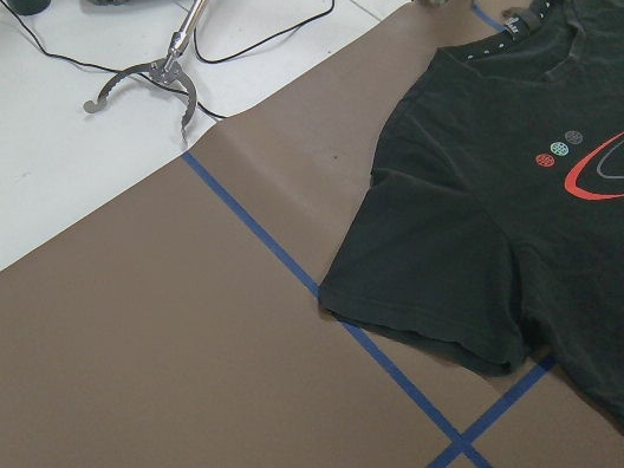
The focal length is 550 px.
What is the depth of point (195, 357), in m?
0.501
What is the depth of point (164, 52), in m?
0.834
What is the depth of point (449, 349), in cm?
48.7
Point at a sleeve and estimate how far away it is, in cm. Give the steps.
Position in the image: (423, 273)
Edges: (355, 220), (517, 281)
Apparent size = sqrt((517 - 355)^2 + (281 - 220)^2) = 173 px
True size ≈ 16.0 cm
Depth = focal length * true size / apparent size = 550 * 16.0 / 173 = 50.9 cm
